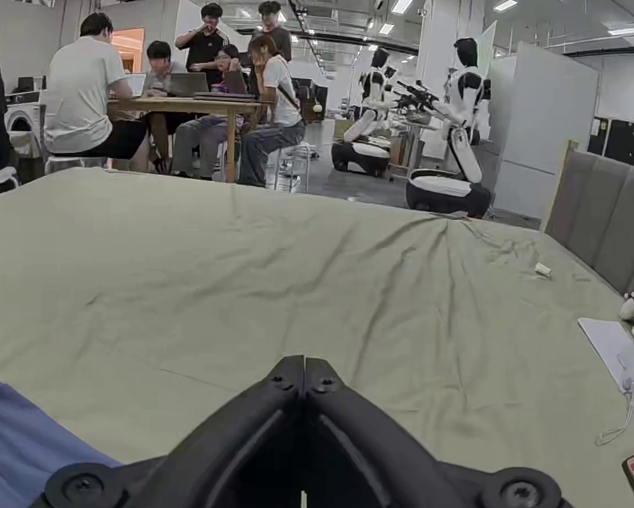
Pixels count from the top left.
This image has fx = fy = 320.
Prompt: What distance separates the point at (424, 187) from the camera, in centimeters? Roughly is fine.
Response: 242 cm.

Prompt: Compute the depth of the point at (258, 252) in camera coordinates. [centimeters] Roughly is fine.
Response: 65 cm.

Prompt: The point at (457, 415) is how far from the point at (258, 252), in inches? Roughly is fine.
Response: 19 in.

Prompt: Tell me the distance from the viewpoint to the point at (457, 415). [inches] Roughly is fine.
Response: 13 in.

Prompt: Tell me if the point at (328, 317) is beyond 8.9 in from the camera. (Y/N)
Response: Y.

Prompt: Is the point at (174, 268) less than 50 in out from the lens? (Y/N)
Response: Y.

